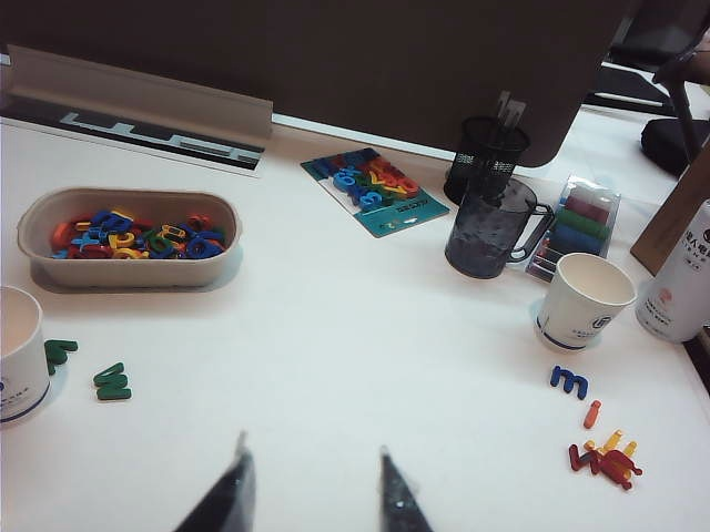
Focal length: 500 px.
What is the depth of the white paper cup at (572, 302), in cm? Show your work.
Actual size ≈ 9.5 cm
Opposite edges: (541, 331), (613, 265)
Size in the image = √((613 − 541)² + (331 − 265)²) = 98 px
Depth = focal length × actual size ÷ size in the image = 500 × 9.5 ÷ 98 = 48.5 cm
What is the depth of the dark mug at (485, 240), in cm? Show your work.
Actual size ≈ 12.1 cm
Opposite edges: (464, 273), (524, 185)
Size in the image = √((524 − 464)² + (273 − 185)²) = 107 px
Depth = focal length × actual size ÷ size in the image = 500 × 12.1 ÷ 107 = 56.5 cm
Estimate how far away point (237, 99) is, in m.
0.70
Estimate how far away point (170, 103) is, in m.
0.71
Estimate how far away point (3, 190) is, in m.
0.55
